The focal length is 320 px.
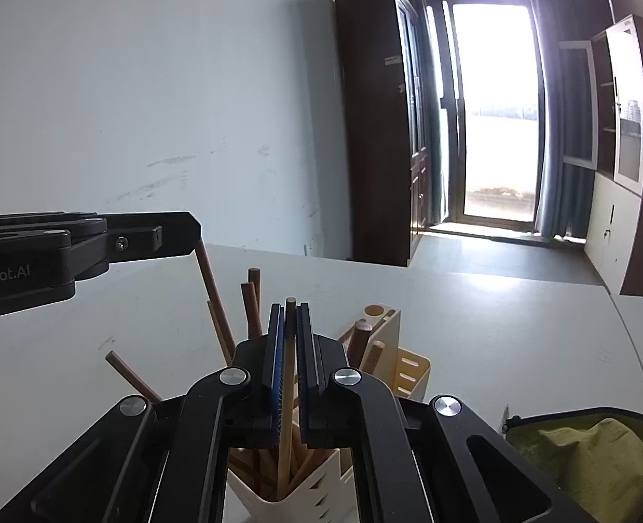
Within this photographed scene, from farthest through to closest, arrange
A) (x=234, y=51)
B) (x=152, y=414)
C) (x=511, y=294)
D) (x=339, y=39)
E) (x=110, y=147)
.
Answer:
(x=339, y=39), (x=234, y=51), (x=110, y=147), (x=511, y=294), (x=152, y=414)

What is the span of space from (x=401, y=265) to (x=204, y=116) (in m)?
1.74

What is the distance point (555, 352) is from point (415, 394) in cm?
31.9

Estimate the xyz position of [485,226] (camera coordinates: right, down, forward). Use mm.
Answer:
(1620, -316, 2844)

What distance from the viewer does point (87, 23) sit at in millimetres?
508

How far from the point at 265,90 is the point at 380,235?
53.05 inches

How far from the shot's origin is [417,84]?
2.04 meters

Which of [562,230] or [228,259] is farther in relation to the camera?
[562,230]

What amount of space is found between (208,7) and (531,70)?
276.5 centimetres

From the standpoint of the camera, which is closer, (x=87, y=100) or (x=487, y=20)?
(x=87, y=100)

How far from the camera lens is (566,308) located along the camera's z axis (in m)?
0.50

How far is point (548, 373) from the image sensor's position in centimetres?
37.7

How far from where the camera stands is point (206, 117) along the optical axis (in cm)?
101.2

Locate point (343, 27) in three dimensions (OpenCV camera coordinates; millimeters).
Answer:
(177, -1525, 1689)

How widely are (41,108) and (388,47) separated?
6.150ft

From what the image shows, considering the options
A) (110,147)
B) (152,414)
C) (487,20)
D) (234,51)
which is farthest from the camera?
(487,20)

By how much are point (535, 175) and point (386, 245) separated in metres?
1.75

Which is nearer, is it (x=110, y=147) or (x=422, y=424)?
(x=422, y=424)

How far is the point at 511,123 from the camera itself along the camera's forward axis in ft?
7.92

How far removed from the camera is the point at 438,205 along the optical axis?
9.481 feet

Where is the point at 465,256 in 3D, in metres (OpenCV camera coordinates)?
(1.165, -0.028, 2.398)

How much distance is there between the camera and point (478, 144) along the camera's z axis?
268.5 cm

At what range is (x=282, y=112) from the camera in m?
1.40
